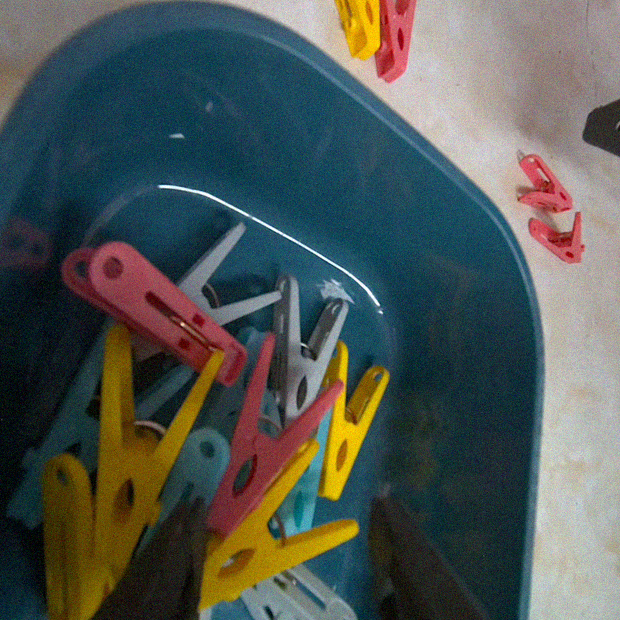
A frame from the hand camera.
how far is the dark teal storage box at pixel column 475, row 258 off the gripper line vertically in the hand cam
Up by 37 millimetres.
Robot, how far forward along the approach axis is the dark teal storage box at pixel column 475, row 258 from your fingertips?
69 millimetres.
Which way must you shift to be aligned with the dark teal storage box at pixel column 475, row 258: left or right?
Right.
